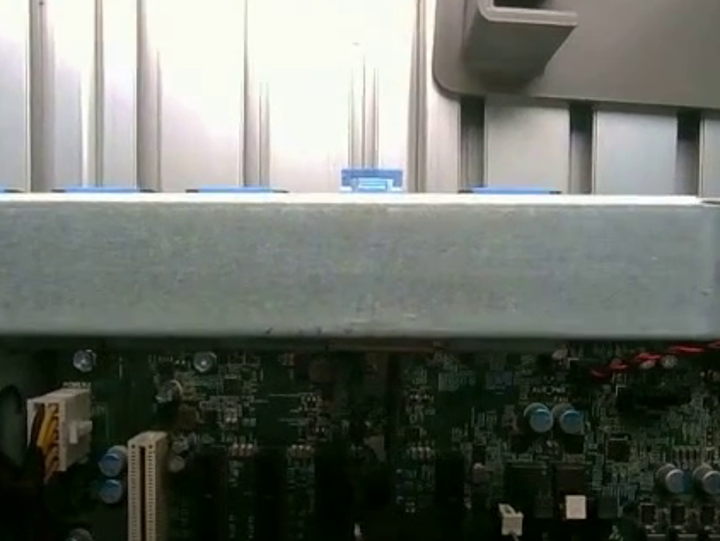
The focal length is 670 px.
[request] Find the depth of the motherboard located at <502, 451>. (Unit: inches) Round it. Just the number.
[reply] 9
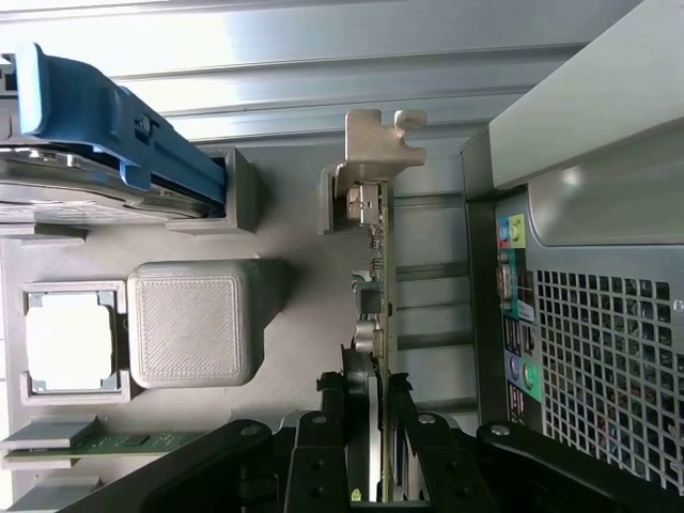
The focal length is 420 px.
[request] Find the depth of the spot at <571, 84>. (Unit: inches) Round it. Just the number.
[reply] 5
